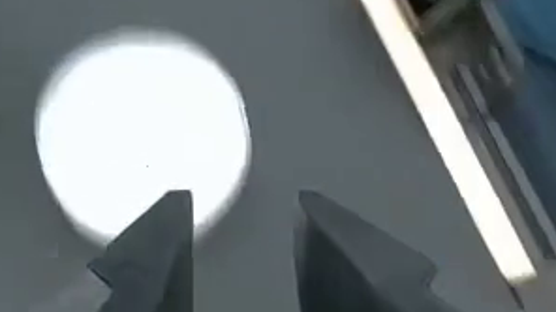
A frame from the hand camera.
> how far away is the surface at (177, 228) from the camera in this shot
I'd say 3 inches.
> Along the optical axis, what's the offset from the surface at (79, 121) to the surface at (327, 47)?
Depth difference is 3 inches.
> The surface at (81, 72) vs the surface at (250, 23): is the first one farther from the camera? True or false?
False.
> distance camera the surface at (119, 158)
Close to 9 inches.
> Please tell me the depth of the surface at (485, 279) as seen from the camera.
That's 12 inches.
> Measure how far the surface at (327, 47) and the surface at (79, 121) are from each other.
~5 inches
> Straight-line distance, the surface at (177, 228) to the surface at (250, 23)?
~9 inches
